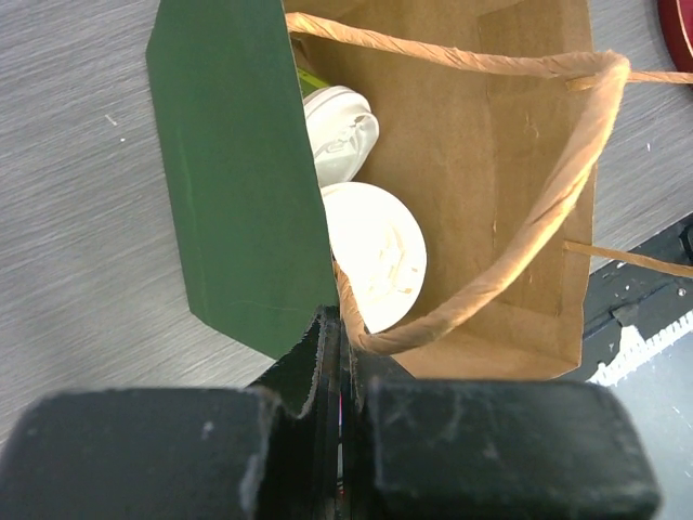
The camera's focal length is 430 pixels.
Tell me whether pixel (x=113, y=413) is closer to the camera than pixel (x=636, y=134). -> yes
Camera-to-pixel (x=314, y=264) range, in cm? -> 15.7cm
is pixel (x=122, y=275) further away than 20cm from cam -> yes
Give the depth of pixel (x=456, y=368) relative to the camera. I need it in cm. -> 20.8cm
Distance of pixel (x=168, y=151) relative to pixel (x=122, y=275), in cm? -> 11.2cm
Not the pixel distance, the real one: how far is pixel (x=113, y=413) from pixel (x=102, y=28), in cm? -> 40.8cm
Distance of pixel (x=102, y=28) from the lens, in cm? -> 33.9cm
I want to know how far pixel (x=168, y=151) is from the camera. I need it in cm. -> 32.6cm
